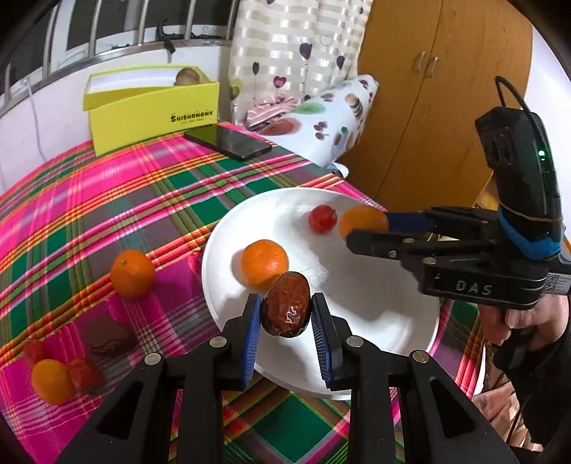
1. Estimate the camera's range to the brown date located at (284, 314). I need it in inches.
Approx. 4.1 inches.
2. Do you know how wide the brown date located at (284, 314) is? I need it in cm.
Approx. 2.5 centimetres.
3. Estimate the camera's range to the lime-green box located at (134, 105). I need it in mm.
Approx. 262 millimetres.
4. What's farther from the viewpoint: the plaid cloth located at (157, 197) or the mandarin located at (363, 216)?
The plaid cloth.
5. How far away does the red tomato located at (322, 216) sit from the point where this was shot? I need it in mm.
Approx. 204 millimetres.
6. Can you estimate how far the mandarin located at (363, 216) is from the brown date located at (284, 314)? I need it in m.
Approx. 0.096 metres.
